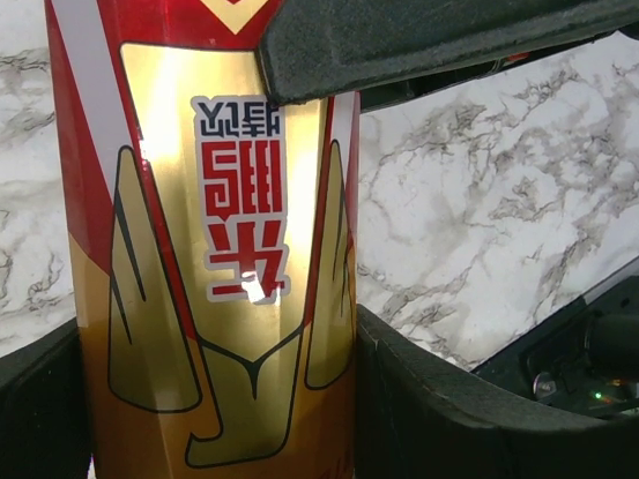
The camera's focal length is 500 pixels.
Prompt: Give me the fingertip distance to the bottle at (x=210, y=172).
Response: Close to 7 centimetres.

